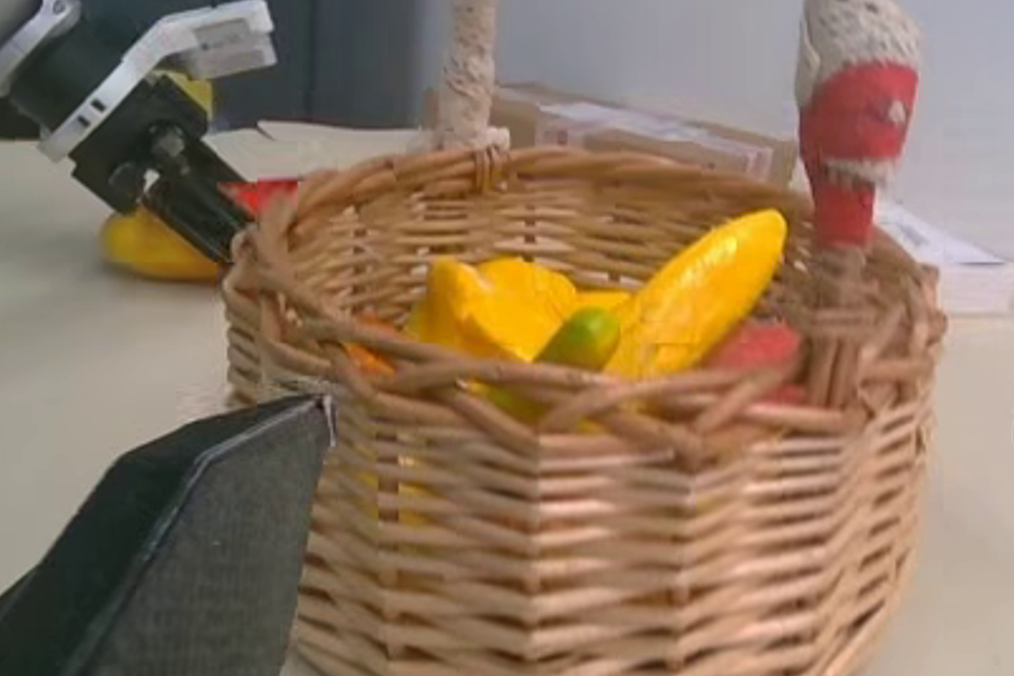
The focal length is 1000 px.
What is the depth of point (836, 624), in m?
0.238
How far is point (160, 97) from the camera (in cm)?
42.5
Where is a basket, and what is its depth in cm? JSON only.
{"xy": [629, 583], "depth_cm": 20.5}
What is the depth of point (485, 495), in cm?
19.8
